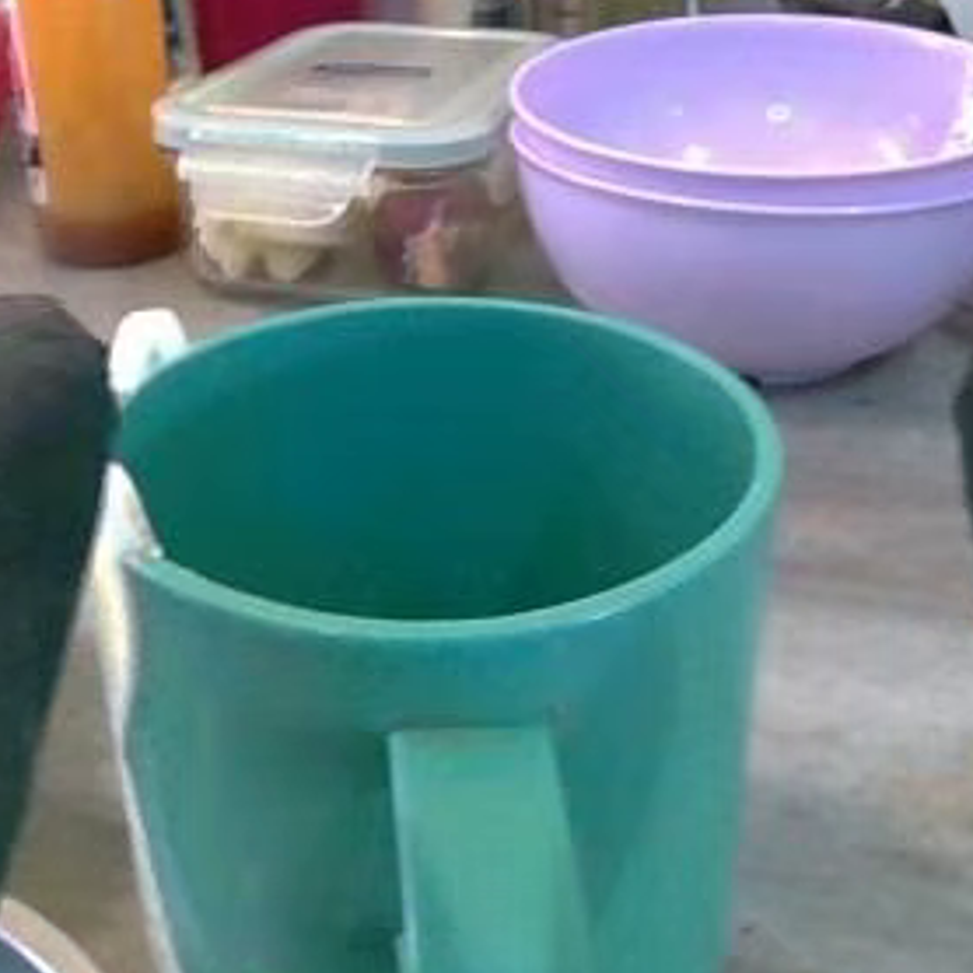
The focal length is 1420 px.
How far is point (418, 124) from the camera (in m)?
0.412
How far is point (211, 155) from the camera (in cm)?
41.9
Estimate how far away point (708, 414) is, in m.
0.185
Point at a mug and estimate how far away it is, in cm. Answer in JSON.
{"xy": [442, 656], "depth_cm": 13.5}
